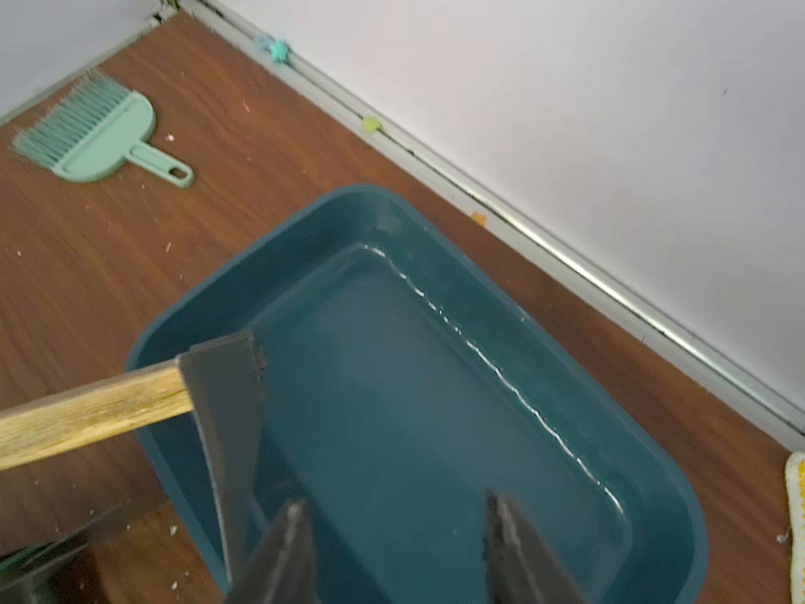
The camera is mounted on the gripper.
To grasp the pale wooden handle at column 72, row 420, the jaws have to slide left.
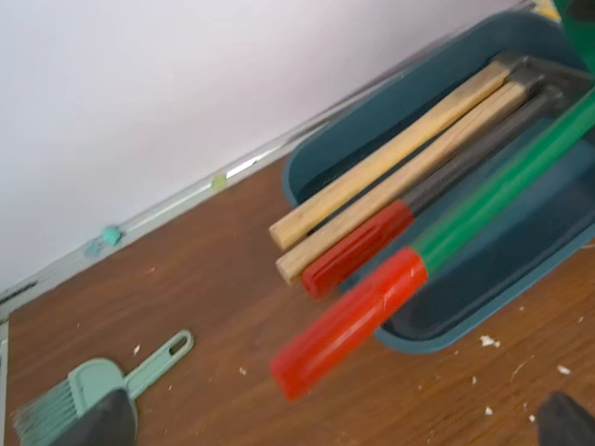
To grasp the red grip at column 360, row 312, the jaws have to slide right.
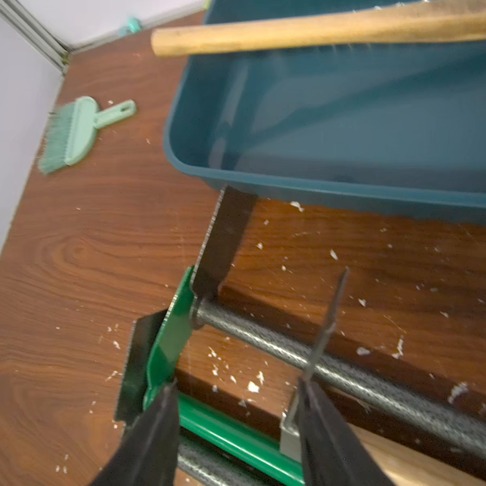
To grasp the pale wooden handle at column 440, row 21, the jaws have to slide right.
